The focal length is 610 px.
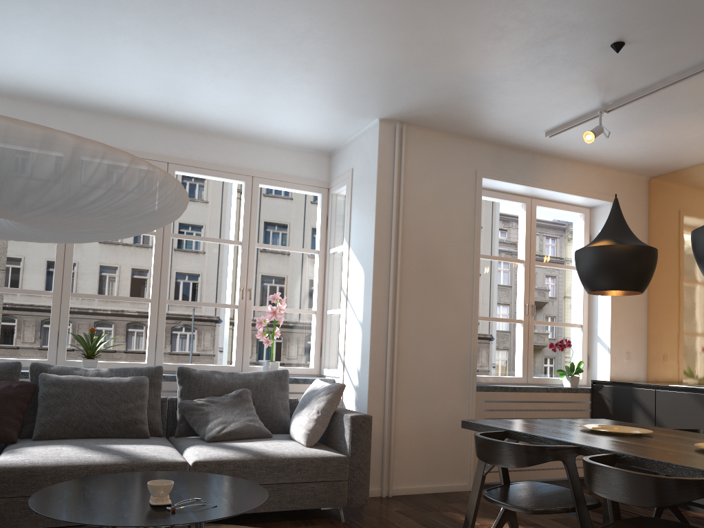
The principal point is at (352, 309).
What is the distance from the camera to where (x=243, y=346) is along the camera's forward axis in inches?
198

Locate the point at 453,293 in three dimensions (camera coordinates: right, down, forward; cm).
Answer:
(79, -12, 476)

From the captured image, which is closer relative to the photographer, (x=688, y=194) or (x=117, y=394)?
(x=117, y=394)

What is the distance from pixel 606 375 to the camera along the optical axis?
17.8 ft

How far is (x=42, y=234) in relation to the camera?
2.41m

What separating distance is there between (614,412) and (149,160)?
428 cm

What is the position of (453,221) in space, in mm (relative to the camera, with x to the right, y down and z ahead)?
(800, -699, 4794)

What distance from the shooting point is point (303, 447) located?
378 centimetres

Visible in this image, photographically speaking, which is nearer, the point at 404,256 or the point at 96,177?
the point at 96,177

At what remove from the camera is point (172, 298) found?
56478 mm

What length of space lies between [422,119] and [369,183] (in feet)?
2.01

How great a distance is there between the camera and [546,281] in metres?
58.7

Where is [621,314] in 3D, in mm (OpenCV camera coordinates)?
(2442, 44, 5502)

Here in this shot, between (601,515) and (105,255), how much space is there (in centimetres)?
5766

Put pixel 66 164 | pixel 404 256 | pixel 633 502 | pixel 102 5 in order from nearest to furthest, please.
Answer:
pixel 66 164 → pixel 633 502 → pixel 102 5 → pixel 404 256

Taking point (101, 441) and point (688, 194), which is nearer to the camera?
point (101, 441)

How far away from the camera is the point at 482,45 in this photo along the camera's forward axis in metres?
3.42

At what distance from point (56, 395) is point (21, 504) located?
0.86 metres

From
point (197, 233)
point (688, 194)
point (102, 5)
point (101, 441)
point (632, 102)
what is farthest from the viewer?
point (197, 233)

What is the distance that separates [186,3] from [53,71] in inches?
55.3

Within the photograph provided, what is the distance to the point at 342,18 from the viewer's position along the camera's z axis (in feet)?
10.5

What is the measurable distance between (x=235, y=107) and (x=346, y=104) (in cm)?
83

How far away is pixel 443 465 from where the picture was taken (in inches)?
183
